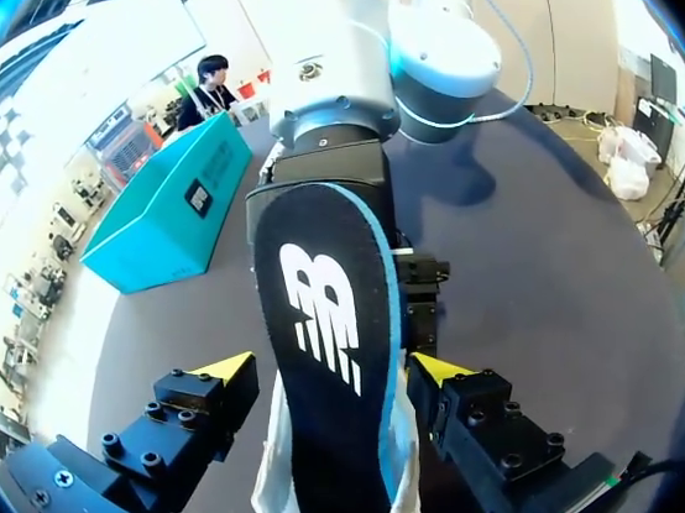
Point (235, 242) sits 39.0 cm from the camera.
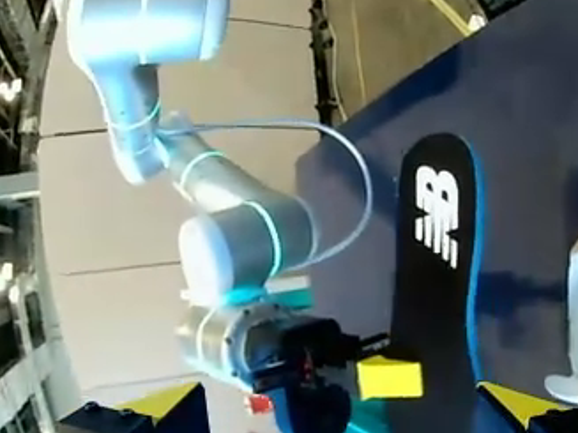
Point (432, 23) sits 154.7 cm from the camera.
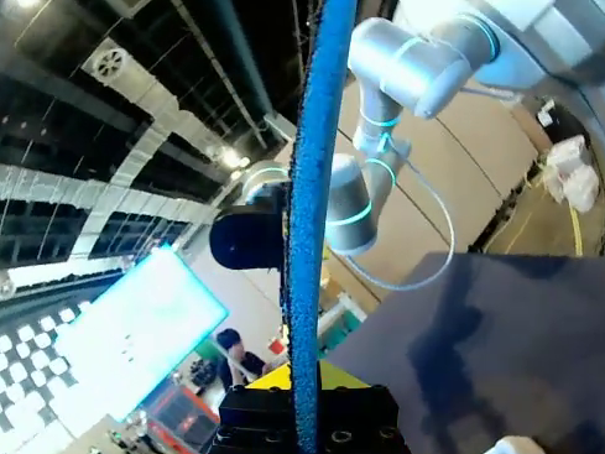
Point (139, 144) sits 421.7 cm from the camera.
